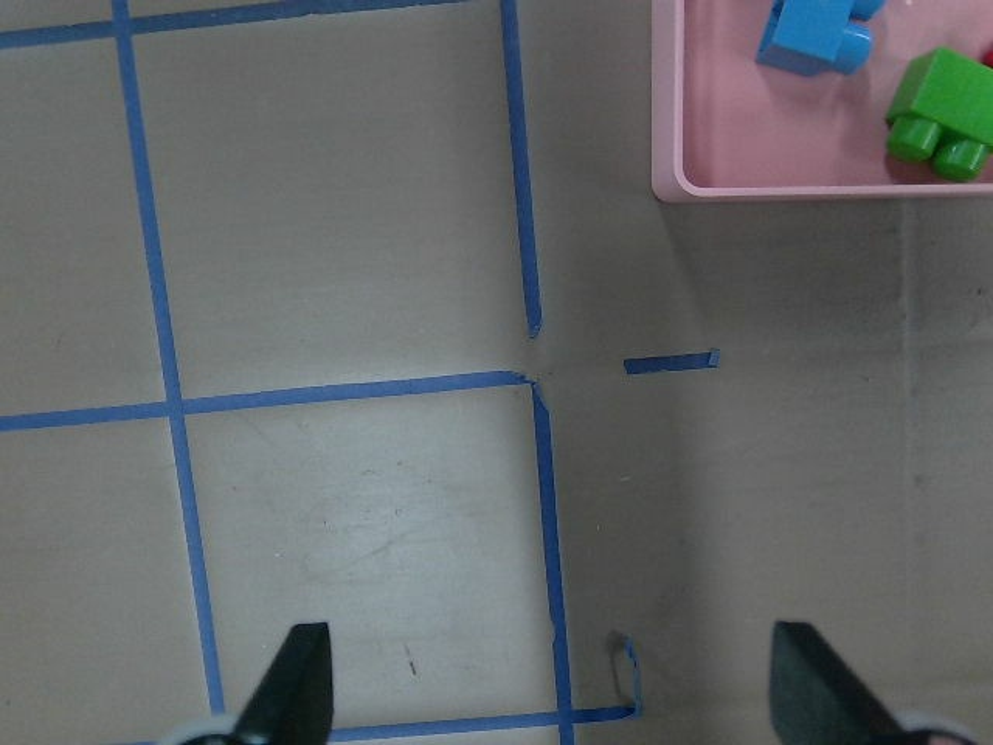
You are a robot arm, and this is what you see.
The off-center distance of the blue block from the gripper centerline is 16 cm to the right.
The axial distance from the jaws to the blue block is 28 cm.
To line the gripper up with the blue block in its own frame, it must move 22 cm up.
